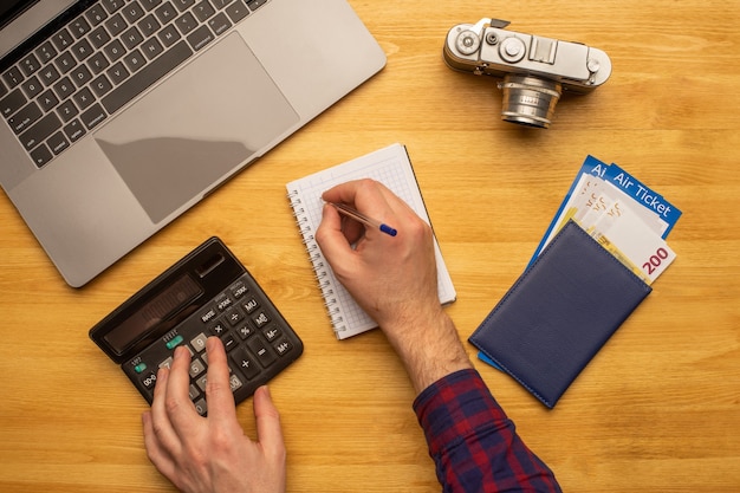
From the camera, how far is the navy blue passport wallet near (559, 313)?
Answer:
The navy blue passport wallet near (559, 313) appears at a camera distance of 853 millimeters.
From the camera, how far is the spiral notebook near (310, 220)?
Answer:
The spiral notebook near (310, 220) appears at a camera distance of 852 millimeters.
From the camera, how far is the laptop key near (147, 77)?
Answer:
The laptop key near (147, 77) appears at a camera distance of 827 millimeters.
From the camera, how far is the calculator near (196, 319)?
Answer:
The calculator near (196, 319) appears at a camera distance of 839 millimeters.
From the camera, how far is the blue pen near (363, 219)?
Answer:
The blue pen near (363, 219) appears at a camera distance of 814 millimeters.
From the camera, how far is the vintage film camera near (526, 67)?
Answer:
The vintage film camera near (526, 67) appears at a camera distance of 821 millimeters.
